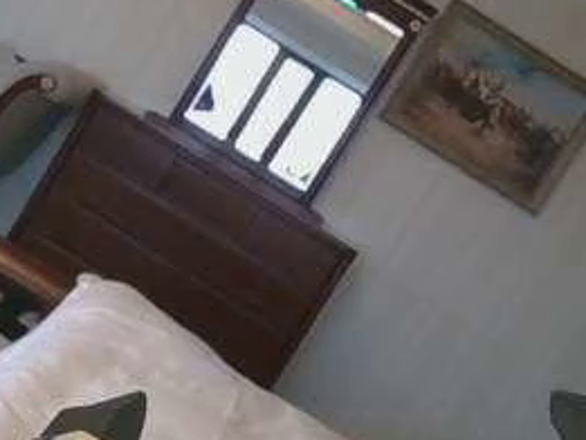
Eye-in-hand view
Give an estimate of the distance between the spot at pixel <470, 360> and the spot at pixel <315, 427>.
Options: 1.00 m | 2.19 m
2.19 m
Give me the depth of the spot at pixel <470, 360>.
Options: 8.14 m | 3.79 m | 1.76 m
3.79 m
Which is at a greater distance from the camera, the spot at pixel <315, 427> or the spot at pixel <569, 48>?
Options: the spot at pixel <569, 48> | the spot at pixel <315, 427>
the spot at pixel <569, 48>
Depth estimate for the spot at pixel <241, 337>, please.
Options: 1.13 m | 1.93 m | 3.31 m
3.31 m
If I drew a straight line from the spot at pixel <434, 113> to the spot at pixel <569, 48>, how long would it be?
Options: 1.19 m | 0.33 m | 0.17 m | 0.63 m
0.63 m
Taking 6 m as the threshold, is the spot at pixel <28, 185> beyond it from the camera?
Options: No | Yes
No
